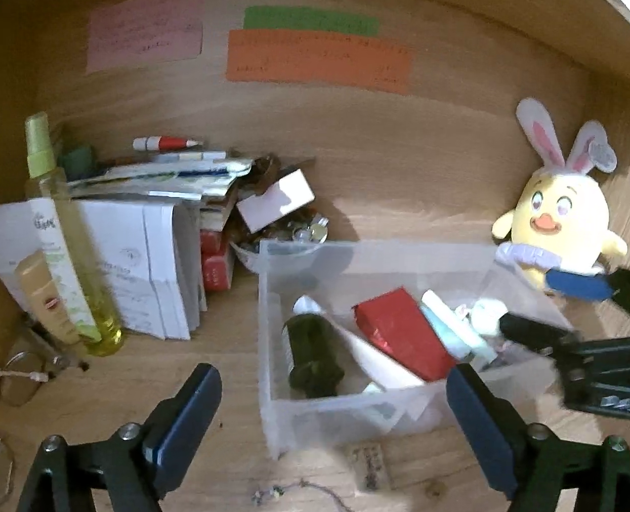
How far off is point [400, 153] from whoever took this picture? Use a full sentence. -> From the lens, point [400, 153] is about 370 mm away.
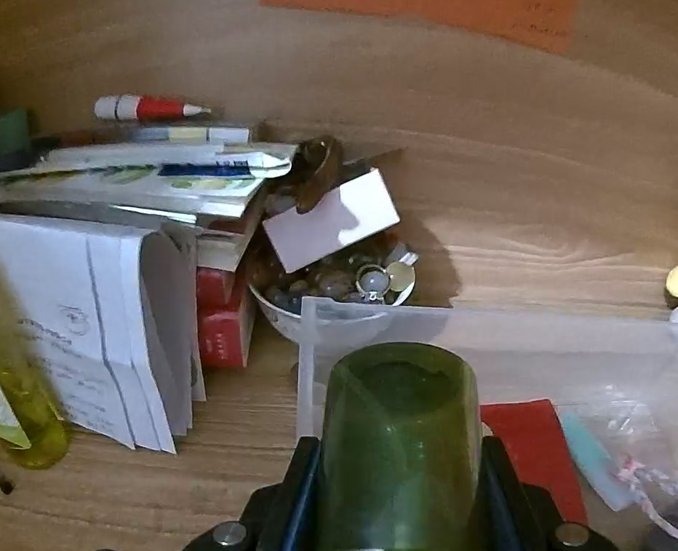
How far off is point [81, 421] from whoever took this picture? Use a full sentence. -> From the lens, point [81, 421] is about 224 mm away.
